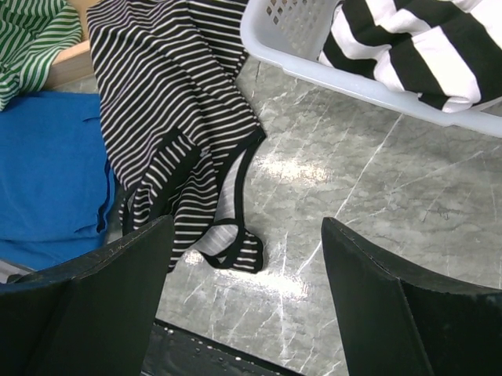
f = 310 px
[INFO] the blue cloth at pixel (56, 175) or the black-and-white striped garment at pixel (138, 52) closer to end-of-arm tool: black-and-white striped garment
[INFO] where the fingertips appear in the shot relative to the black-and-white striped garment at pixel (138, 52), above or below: below
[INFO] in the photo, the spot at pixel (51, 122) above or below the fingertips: above
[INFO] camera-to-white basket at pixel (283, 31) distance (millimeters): 320
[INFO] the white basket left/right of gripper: right
